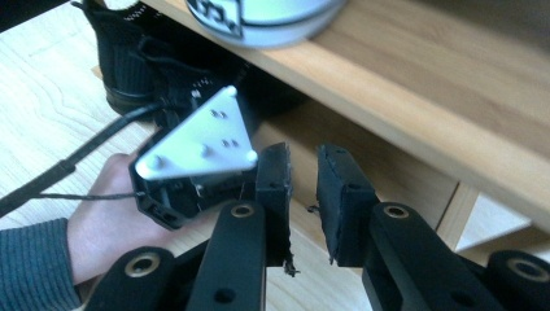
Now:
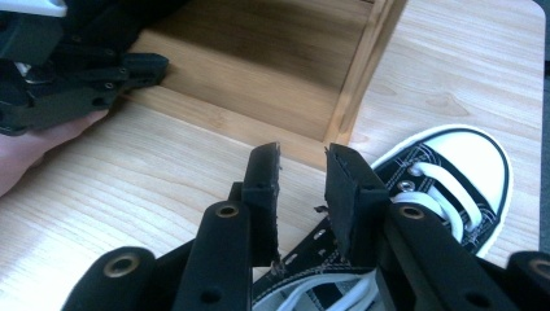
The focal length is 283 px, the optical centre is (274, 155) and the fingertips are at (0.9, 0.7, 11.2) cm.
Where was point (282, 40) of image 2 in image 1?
[385, 162]
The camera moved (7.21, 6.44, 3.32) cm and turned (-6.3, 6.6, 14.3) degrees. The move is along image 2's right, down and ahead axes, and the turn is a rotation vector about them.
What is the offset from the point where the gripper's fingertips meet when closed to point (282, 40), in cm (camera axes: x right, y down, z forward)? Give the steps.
Match in image 1: (385, 162)
Lens distortion: small
Without the rotation = (385, 162) rotated by (6.3, -6.6, -14.3) degrees = (344, 108)
Shift in y = 108 - 40 = 68 px
Pixels from centre = 108 - 155 = -47 px
Depth = (focal length * move down - pixels from centre * move ahead) / shift = (283 * 6.44 - (-47) * 3.32) / 68 = (1822.52 - (-156.04)) / 68 = 1978.56 / 68 = 29.1 cm
Right of the camera = (x - centre x) * depth / focal length = (282 - 274) * 29.1 / 283 = 0.8 cm
Down from the camera = (y - centre y) * depth / focal length = (40 - 155) * 29.1 / 283 = -11.8 cm
From the fingertips = (right, down, depth) - fingertips = (0.8, -11.8, 29.1) - (0.9, 0.7, 11.2) = (-0.1, -12.5, 17.9) cm
Between the fingers? no
